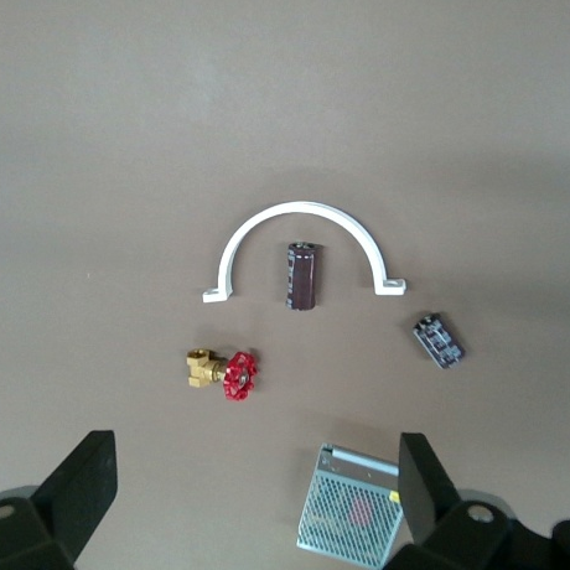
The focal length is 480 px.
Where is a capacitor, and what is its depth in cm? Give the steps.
Pixel: (301, 275)
Endpoints: (302, 310), (303, 242)
Size in the image = √((303 - 302)² + (310 - 242)²) = 68 px
Physical size ≈ 6.6 cm
Depth = focal length · physical size / size in the image = 480 · 6.6 / 68 = 46.6 cm
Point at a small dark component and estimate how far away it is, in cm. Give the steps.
Pixel: (438, 340)
Endpoints: (422, 317), (452, 364)
Size in the image = √((452 - 422)² + (364 - 317)²) = 56 px
Physical size ≈ 5.1 cm
Depth = focal length · physical size / size in the image = 480 · 5.1 / 56 = 43.7 cm
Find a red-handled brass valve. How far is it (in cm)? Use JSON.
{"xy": [228, 372], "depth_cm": 48.4}
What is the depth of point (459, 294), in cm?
46.0
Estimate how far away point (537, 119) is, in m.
0.405
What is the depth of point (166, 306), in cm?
52.3
